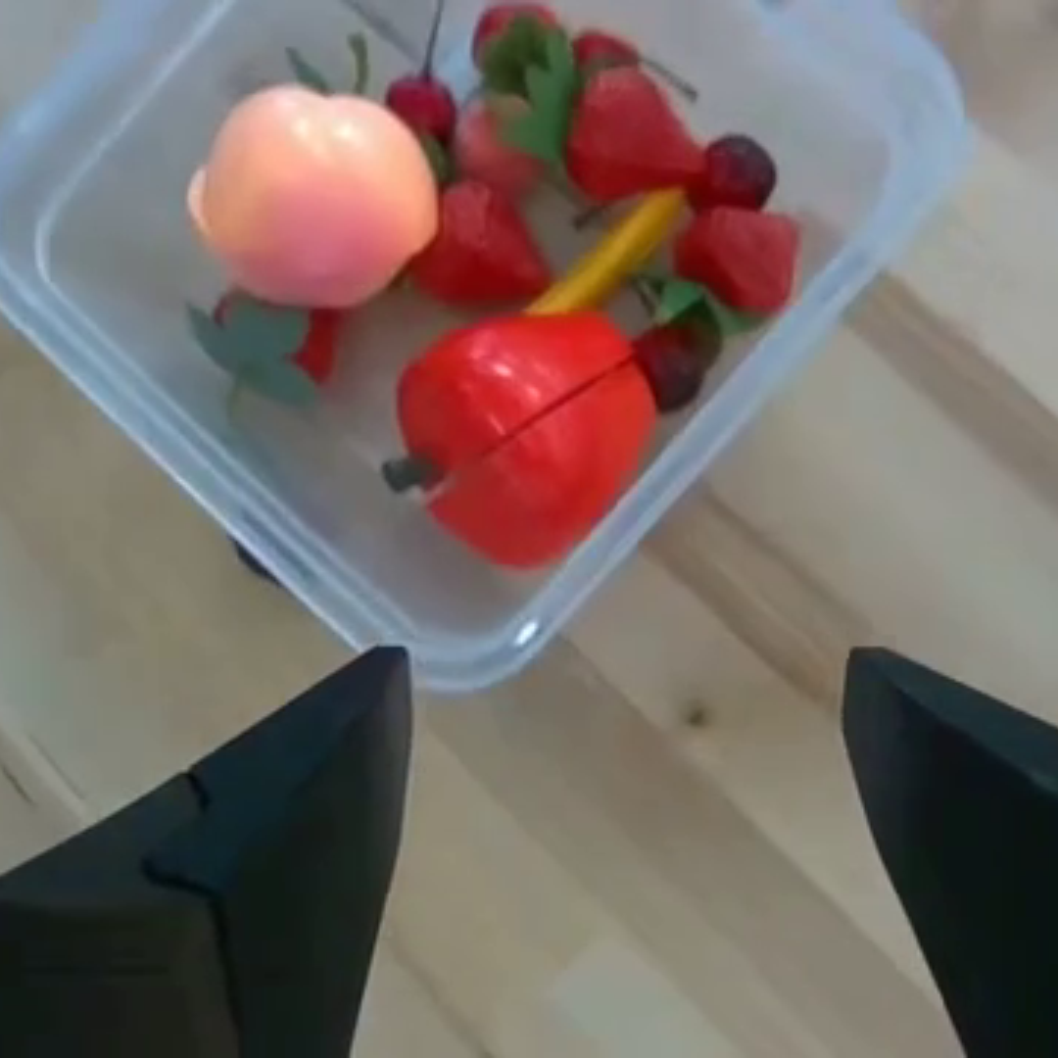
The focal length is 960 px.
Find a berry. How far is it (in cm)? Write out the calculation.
Position in the image: (733, 180)
Endpoints: (699, 174), (773, 170)
Apparent size = √((773 − 699)² + (174 − 170)²) = 74 px
Actual size ≈ 1.9 cm
Distance = focal length × actual size / apparent size = 960 × 1.9 / 74 = 24.6 cm
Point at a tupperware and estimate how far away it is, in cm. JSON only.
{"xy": [818, 74], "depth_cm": 26.4}
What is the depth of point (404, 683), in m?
0.099
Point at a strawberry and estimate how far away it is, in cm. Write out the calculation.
Position in the image: (480, 265)
Endpoints: (466, 303), (512, 201)
Apparent size = √((512 − 466)² + (303 − 201)²) = 112 px
Actual size ≈ 2.8 cm
Distance = focal length × actual size / apparent size = 960 × 2.8 / 112 = 24.0 cm
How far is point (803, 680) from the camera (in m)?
0.250
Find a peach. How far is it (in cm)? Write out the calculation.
Position in the image: (315, 186)
Endpoints: (229, 113), (392, 275)
Apparent size = √((392 − 229)² + (275 − 113)²) = 230 px
Actual size ≈ 5.0 cm
Distance = focal length × actual size / apparent size = 960 × 5.0 / 230 = 20.9 cm
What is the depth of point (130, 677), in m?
0.271
